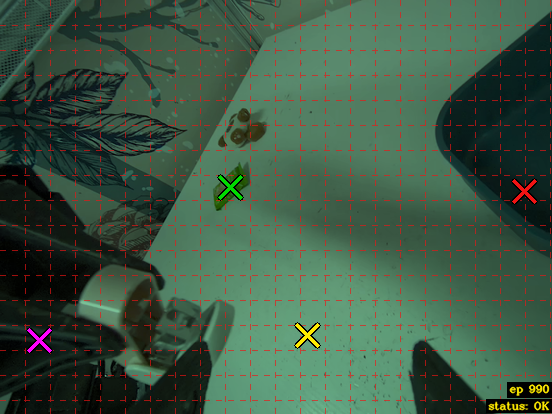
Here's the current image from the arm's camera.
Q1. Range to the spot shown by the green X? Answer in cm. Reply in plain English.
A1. Looks like 50.0 cm.

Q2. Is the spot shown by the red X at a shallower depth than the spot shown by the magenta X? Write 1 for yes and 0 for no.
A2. 0

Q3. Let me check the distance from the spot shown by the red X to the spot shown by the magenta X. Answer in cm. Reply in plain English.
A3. Roughly 31.6 cm in a straight line.

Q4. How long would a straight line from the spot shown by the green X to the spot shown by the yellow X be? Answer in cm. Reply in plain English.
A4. Just about 29.1 cm.

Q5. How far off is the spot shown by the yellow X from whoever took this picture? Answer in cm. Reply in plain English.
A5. It's about 29.2 cm away.

